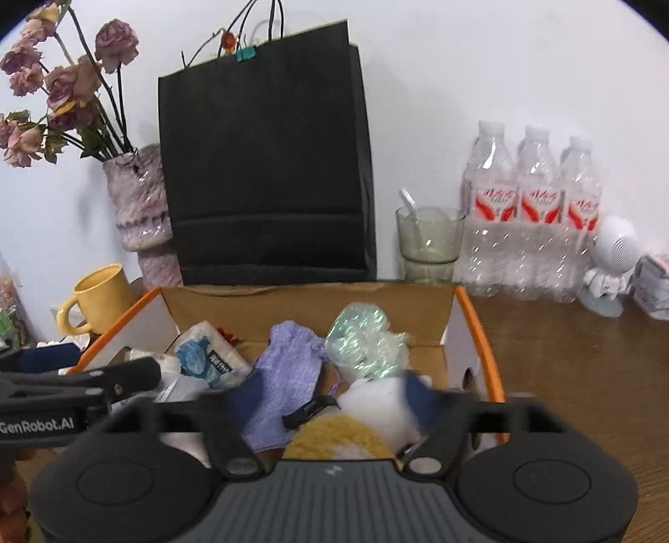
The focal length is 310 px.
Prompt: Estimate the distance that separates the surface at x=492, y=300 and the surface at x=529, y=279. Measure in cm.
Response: 7

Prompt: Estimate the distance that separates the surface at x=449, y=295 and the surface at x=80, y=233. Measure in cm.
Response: 84

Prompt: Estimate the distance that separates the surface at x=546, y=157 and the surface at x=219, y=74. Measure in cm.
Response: 39

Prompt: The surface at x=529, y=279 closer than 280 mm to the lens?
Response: No.

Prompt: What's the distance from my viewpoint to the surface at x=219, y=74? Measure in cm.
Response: 26

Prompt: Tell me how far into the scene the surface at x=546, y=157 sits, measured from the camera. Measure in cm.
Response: 28

